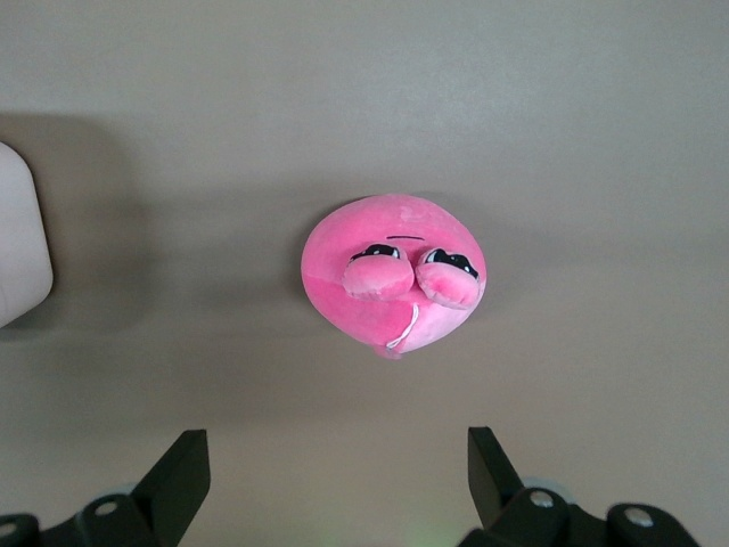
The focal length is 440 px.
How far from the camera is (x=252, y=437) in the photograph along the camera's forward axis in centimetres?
59.2

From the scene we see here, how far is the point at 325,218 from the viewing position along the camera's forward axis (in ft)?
1.490

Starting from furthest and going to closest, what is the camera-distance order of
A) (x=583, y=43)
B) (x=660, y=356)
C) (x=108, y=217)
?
(x=660, y=356) → (x=108, y=217) → (x=583, y=43)

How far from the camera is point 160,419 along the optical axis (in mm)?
583

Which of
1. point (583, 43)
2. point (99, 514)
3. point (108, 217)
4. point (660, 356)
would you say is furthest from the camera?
point (660, 356)

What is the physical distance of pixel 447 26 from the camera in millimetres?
444

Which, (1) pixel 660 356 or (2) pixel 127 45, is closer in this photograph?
(2) pixel 127 45

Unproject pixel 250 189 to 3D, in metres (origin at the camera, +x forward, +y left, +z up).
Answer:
(0.494, 0.131, 0.096)

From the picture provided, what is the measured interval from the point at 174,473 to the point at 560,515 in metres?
0.101

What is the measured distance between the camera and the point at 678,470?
605 mm

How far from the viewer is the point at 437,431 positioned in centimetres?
58.9

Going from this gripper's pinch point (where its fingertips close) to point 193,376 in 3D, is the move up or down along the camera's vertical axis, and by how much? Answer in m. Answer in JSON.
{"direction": "down", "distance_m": 0.070}

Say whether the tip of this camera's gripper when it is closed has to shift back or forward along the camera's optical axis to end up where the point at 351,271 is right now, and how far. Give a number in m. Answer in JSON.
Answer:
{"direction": "forward", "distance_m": 0.178}

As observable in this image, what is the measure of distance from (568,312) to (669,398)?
7.53 inches

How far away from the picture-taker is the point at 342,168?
1.595 ft

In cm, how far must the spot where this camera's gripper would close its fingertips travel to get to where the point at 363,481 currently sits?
50.5

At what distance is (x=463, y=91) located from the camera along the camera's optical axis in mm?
462

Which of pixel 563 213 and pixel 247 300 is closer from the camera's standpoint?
pixel 563 213

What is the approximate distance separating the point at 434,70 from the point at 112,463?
651 mm

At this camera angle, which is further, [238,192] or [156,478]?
[238,192]

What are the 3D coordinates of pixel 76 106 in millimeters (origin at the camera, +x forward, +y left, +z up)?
(467, 311, 180)

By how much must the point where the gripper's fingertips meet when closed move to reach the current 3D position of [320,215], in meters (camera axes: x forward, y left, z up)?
(0.339, 0.042, 0.127)

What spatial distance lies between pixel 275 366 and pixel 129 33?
0.401 metres

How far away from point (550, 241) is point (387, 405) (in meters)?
0.288

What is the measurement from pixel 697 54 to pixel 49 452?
3.013 ft

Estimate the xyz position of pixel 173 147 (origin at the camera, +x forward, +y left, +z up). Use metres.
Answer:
(0.479, 0.212, 0.140)

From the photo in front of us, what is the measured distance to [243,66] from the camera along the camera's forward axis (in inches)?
17.94
